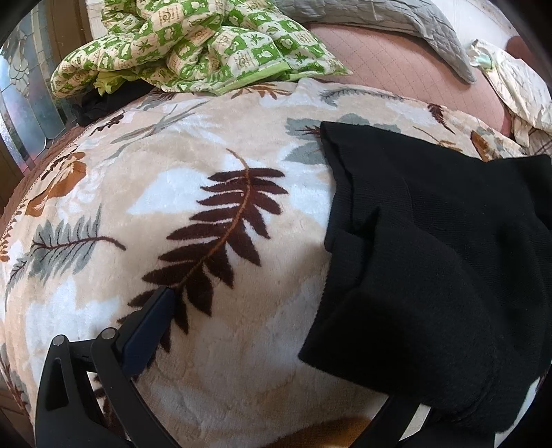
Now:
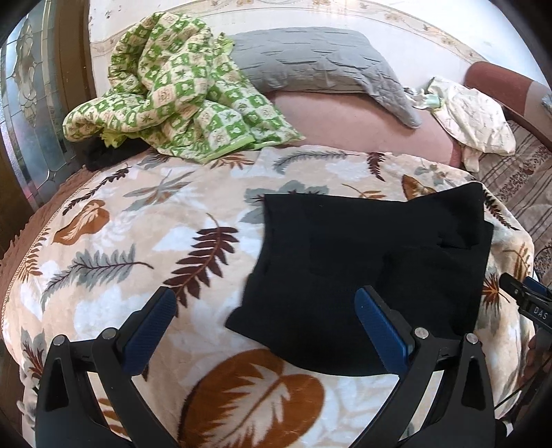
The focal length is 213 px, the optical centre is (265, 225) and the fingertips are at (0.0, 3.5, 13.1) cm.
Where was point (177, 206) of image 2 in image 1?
[175, 137]
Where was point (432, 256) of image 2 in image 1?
[544, 238]
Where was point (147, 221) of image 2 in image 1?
[124, 164]
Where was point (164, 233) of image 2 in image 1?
[148, 181]
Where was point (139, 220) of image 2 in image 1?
[114, 164]
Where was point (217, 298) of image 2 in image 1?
[250, 314]
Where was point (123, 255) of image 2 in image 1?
[88, 225]
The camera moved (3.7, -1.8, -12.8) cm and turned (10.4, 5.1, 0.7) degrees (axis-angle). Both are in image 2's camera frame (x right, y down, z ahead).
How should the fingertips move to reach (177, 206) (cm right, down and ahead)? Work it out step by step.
Match in image 1: (175, 137)
Lens distortion: too large to triangulate
Estimated depth ≈ 29.5 cm
Right of the camera ≈ -13.0 cm
Down from the camera ≈ -2.8 cm
From the fingertips = (right, down, depth) - fingertips = (-13.0, -2.8, 29.5) - (0.0, 3.5, 13.1) = (-13.0, -6.3, 16.4) cm
Is that point where the fingertips would close? no
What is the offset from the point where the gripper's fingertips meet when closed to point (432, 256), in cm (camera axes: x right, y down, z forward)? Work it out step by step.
Match in image 1: (544, 238)
Lens distortion: too large to triangulate
Estimated depth ≈ 19.6 cm
Right of the camera ≈ 20.2 cm
Down from the camera ≈ 3.8 cm
From the fingertips = (right, down, depth) - fingertips = (20.2, 3.8, 19.6) - (0.0, 3.5, 13.1) = (20.2, 0.3, 6.5) cm
Is that point where the fingertips would close? no
